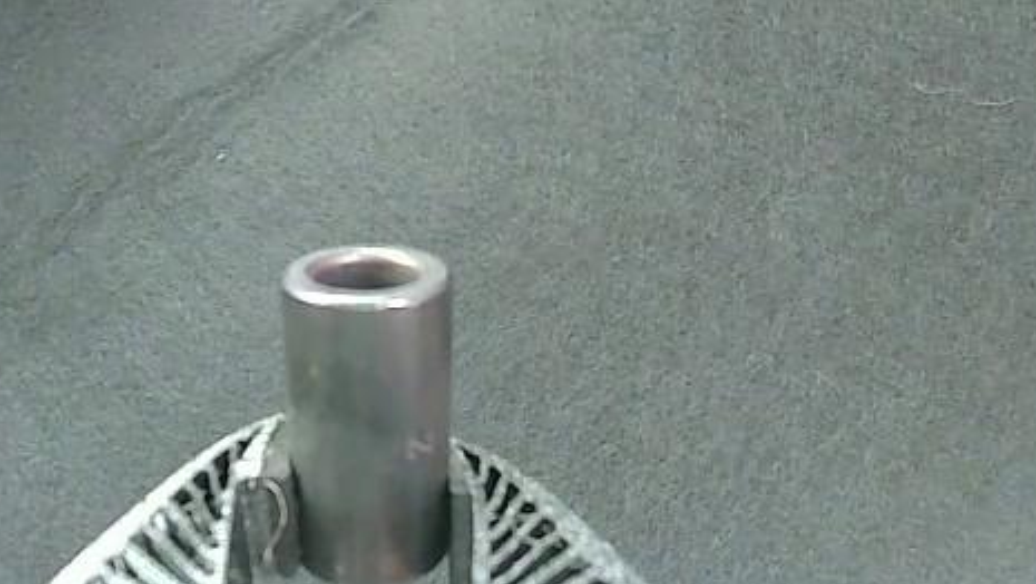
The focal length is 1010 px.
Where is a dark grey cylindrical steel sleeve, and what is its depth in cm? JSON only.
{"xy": [364, 306], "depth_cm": 11.1}
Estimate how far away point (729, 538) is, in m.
0.224
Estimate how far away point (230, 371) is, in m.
0.248
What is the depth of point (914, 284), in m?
0.254
